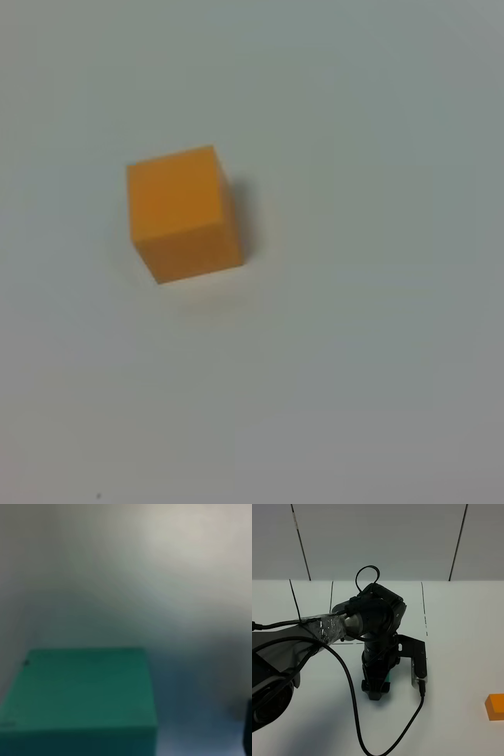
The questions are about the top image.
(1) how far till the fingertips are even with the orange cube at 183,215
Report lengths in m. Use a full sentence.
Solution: Along the tool axis, the orange cube at 183,215 sits beyond the tool tip by 0.242m.
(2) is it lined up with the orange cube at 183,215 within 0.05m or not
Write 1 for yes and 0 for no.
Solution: 0
